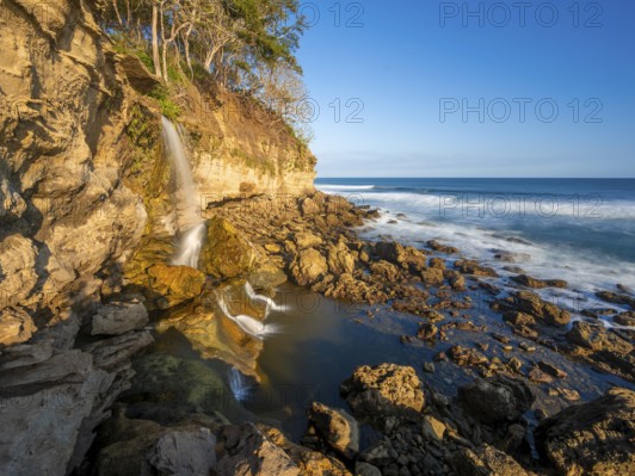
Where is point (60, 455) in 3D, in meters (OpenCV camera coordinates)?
(-2.89, 2.44, 3.46)

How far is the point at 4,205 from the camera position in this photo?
4.89m

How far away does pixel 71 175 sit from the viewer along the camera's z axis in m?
6.66

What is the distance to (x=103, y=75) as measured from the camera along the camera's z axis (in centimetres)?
792

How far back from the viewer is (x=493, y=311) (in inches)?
510

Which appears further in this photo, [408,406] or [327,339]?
[327,339]

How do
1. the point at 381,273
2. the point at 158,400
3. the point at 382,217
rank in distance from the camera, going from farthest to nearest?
the point at 382,217 → the point at 381,273 → the point at 158,400

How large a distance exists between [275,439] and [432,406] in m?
4.50

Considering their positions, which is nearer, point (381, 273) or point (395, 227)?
point (381, 273)

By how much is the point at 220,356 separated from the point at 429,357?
634 cm

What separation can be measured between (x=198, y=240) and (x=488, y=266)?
649 inches

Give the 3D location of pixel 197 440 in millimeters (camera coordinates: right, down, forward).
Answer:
(-1342, 2270, 3447)

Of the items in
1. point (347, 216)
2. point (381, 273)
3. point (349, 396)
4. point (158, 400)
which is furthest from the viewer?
point (347, 216)

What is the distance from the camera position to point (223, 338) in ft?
28.7

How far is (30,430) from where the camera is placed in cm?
345

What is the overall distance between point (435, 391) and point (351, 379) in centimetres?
209

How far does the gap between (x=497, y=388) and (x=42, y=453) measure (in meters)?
8.25

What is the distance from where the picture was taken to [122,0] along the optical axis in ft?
62.3

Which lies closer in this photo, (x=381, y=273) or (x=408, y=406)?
(x=408, y=406)

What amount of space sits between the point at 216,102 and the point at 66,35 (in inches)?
624

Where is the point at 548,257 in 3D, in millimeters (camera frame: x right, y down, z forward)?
(15777, 1303, 21047)

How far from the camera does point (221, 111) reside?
856 inches

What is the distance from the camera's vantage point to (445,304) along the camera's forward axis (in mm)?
13305
